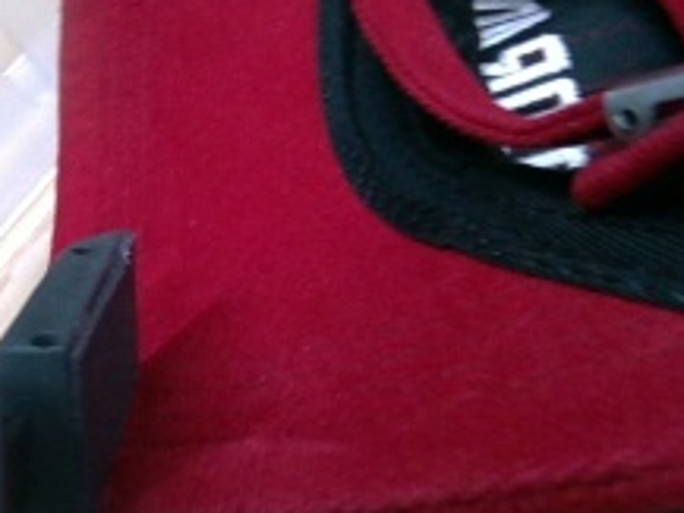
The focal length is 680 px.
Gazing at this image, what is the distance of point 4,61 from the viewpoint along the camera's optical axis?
0.194 m

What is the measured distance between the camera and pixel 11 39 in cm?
19.3

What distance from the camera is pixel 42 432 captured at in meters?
0.071

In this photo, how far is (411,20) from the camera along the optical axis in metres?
0.183

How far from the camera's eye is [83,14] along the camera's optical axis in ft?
0.644

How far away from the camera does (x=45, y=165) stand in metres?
0.224

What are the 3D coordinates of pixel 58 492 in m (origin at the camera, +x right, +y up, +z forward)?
(-0.032, -0.026, 0.072)

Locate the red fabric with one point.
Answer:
(379, 341)

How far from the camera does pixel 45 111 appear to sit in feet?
0.704

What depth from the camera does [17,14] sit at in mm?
192
